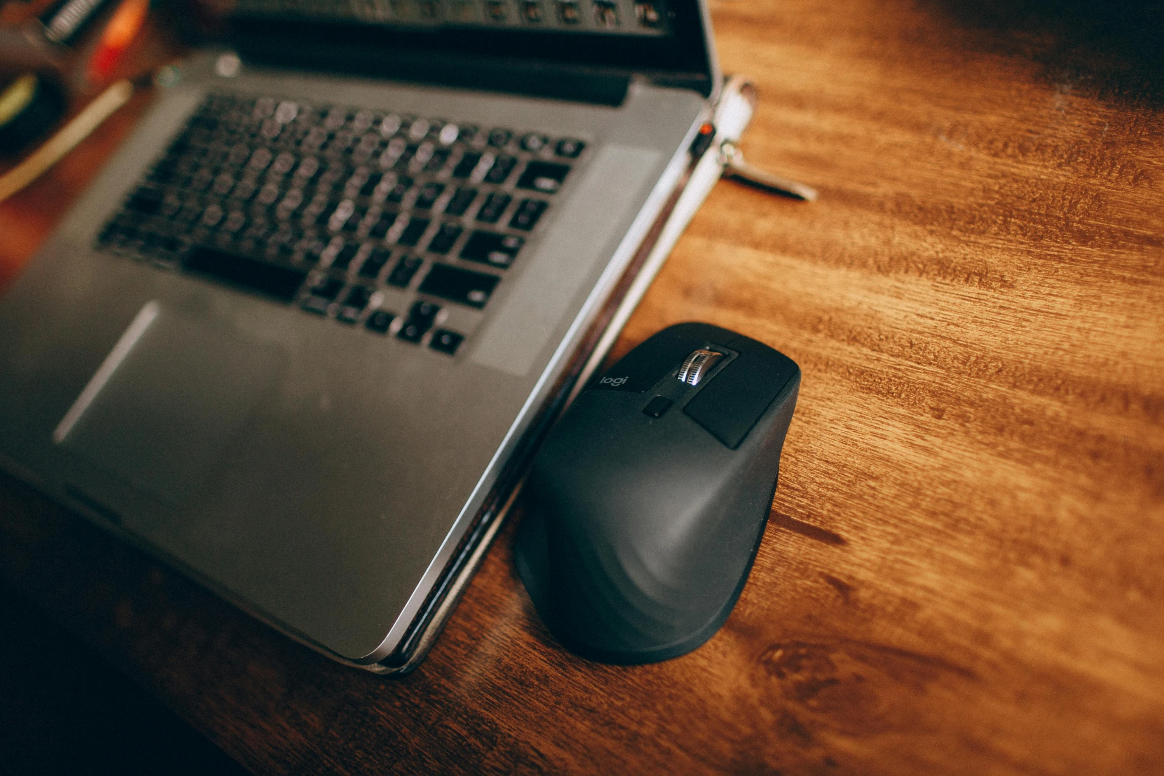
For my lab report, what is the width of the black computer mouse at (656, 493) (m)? around 0.089 m
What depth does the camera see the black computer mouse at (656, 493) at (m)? around 0.248 m
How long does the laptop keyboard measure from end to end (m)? around 0.243 m
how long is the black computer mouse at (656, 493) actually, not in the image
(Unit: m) around 0.134 m
